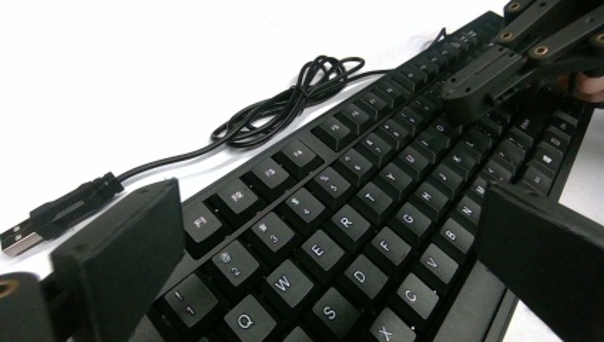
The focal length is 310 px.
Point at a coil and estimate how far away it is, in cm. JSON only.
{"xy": [299, 100], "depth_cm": 19.5}
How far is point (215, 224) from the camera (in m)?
0.122
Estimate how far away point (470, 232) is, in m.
0.144
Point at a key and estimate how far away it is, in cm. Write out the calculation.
Pixel: (342, 235)
Edge pixels: (335, 215), (363, 241)
Span in the image = √((363 - 335)² + (241 - 215)²) = 38 px
True span ≈ 1.6 cm
Distance from the camera = focal length × true span / span in the image = 310 × 1.6 / 38 = 13.1 cm
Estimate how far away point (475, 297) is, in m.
0.126
